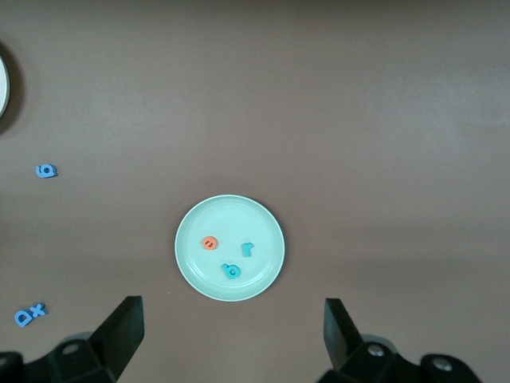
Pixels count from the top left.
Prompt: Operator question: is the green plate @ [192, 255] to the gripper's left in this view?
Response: yep

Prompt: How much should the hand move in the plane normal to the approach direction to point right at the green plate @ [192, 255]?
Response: 106 mm to the left and 105 mm down

